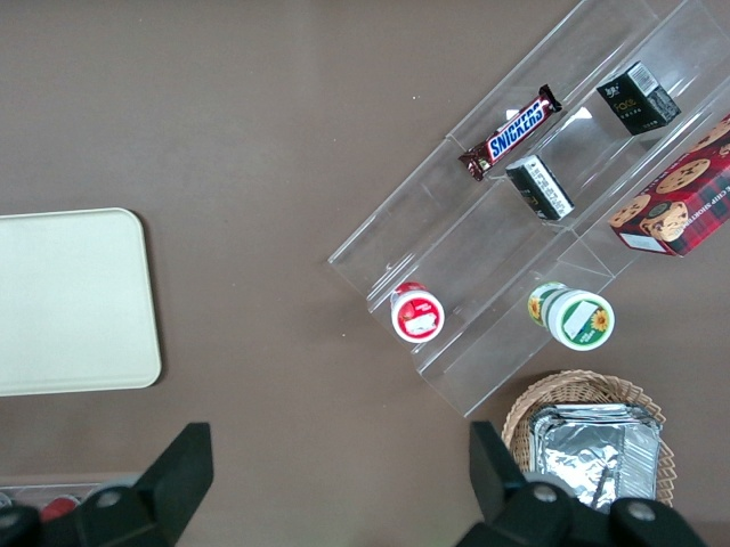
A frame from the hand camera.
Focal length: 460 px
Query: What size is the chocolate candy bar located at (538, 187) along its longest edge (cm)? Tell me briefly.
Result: around 6.9cm
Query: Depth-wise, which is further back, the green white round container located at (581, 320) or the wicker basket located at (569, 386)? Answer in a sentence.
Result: The wicker basket, it's more distant.
